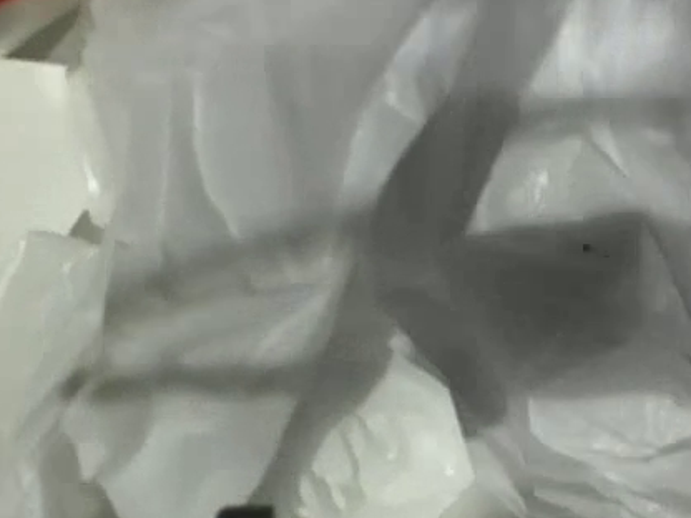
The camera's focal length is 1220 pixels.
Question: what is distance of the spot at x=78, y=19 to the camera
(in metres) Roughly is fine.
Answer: 0.22 meters

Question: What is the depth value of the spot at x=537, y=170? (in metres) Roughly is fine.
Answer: 0.21 meters

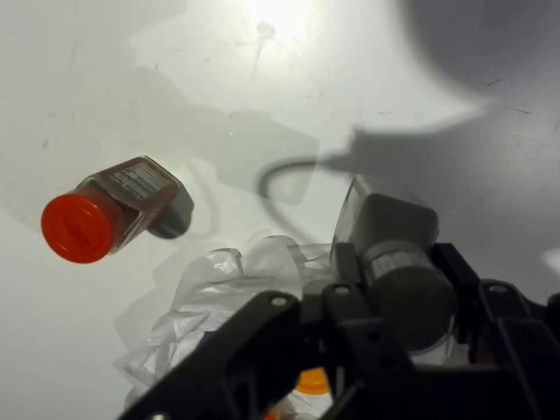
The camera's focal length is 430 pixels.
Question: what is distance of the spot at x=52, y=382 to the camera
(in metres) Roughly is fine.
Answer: 0.44 meters

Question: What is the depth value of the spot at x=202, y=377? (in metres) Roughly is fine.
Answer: 0.09 meters

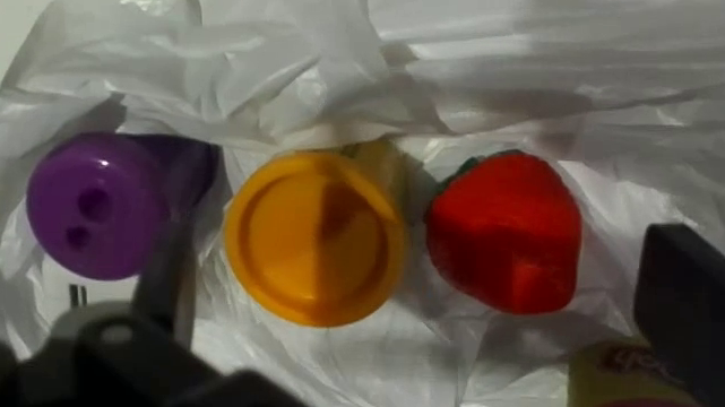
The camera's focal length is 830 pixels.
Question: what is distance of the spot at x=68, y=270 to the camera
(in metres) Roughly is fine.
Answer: 0.26 meters

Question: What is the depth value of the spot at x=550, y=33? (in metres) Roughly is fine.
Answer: 0.22 meters

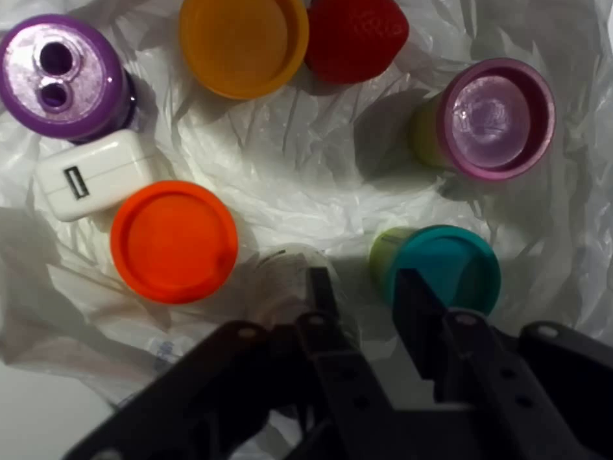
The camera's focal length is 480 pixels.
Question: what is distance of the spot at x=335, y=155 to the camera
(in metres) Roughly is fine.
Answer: 0.25 meters

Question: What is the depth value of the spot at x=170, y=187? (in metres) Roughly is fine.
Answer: 0.19 meters

